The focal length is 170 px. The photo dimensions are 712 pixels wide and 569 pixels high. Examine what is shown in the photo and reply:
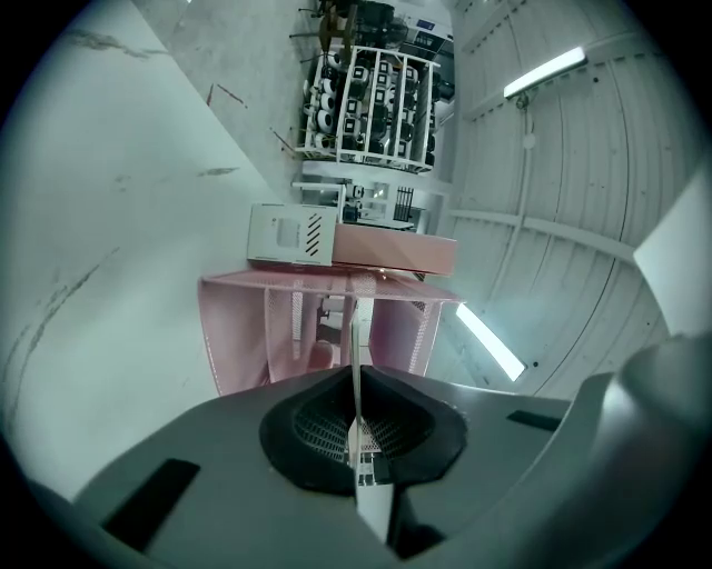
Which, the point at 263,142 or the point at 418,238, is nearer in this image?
the point at 418,238

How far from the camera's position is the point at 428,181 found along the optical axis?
265.7 cm

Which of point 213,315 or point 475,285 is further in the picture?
point 475,285

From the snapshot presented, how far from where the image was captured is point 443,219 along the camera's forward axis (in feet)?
9.589

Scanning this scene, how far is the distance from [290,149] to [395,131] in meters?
1.590

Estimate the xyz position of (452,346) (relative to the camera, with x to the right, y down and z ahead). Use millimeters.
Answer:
(1544, 1015, 2425)

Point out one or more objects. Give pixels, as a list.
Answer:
- organizer [323, 322]

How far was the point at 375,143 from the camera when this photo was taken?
211.8cm

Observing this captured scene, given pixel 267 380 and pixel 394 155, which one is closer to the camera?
pixel 267 380

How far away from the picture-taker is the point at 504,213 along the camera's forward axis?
1762 millimetres

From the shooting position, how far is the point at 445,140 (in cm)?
248.5

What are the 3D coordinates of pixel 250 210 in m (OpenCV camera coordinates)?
(-0.157, -0.109, 0.213)

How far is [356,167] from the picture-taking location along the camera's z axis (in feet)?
8.313

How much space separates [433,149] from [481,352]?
326.8cm

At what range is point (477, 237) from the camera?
231.9cm

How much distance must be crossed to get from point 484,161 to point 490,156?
0.478 feet

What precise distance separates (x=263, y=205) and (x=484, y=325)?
219.7 cm

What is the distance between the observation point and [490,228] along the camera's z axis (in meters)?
2.054
